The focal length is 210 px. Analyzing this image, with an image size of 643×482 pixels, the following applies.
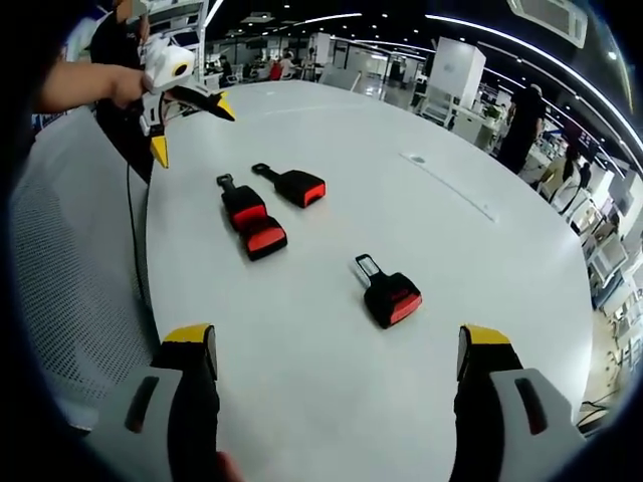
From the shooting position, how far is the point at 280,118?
2.011ft

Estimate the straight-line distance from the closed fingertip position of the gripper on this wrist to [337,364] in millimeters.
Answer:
76

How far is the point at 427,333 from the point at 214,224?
315 millimetres

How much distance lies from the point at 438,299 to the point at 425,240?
106mm

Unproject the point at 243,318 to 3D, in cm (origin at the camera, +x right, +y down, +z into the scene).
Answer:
(-8.8, 8.2, 19.4)

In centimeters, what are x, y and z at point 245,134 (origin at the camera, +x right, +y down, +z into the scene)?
(-23.8, -29.8, 51.6)

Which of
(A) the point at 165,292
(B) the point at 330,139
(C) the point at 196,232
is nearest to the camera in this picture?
(A) the point at 165,292

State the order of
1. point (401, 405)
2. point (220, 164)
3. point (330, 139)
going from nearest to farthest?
point (401, 405), point (220, 164), point (330, 139)

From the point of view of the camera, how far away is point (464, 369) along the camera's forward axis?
7.5 centimetres

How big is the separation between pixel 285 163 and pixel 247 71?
4.826m

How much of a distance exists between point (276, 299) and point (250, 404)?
115 millimetres

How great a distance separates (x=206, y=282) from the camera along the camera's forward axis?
0.699 feet

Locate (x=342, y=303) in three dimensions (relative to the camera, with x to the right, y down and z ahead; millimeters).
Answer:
(13, 70, 223)

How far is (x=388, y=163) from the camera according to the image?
1.606 feet

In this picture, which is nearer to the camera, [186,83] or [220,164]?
[186,83]

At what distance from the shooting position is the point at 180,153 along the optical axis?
42.4cm

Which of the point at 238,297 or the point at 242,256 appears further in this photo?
the point at 242,256

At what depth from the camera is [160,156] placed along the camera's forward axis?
208 mm

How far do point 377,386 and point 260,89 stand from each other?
1.444 m

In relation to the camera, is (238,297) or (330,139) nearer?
(238,297)

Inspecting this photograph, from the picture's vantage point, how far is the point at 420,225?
1.104ft

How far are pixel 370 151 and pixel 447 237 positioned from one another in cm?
31.7

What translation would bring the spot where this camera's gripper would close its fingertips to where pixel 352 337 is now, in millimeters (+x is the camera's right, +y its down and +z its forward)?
(18, 38, 71)

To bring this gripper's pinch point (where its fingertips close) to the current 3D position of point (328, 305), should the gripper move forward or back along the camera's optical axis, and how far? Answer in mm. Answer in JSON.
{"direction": "forward", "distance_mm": 93}

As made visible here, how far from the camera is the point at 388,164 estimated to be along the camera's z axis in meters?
0.486

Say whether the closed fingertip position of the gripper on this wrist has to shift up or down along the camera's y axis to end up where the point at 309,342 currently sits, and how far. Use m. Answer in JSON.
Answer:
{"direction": "down", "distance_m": 0.039}

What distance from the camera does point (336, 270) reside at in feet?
0.826
